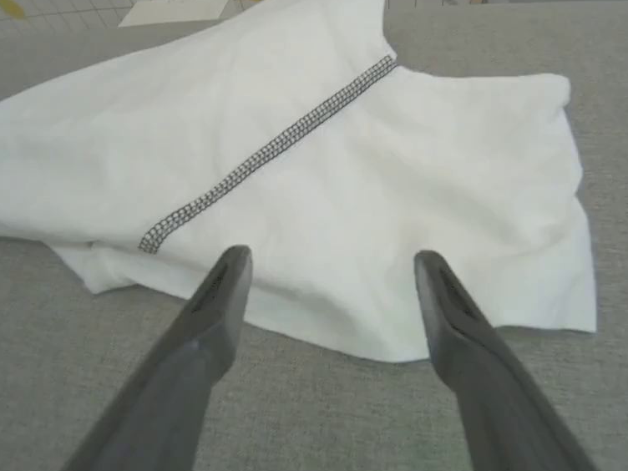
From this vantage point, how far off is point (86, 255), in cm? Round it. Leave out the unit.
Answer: 20
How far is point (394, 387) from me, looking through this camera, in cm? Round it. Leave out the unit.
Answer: 15
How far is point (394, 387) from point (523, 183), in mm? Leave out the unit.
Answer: 103
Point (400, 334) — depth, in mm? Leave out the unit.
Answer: 160
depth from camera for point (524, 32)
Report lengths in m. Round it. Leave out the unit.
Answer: 0.26
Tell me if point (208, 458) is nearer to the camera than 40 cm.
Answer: yes
